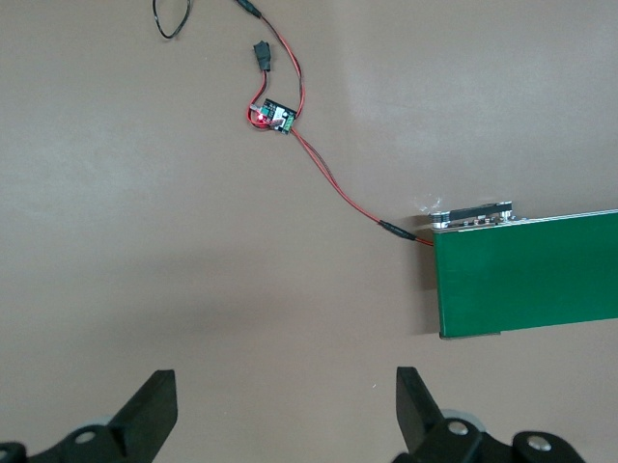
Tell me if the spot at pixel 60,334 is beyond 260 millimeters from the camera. yes
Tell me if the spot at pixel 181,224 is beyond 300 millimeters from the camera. yes
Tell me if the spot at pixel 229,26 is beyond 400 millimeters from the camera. yes
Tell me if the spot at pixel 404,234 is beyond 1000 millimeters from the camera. no
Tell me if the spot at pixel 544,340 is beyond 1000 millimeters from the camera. no
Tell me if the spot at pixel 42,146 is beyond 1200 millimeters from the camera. no
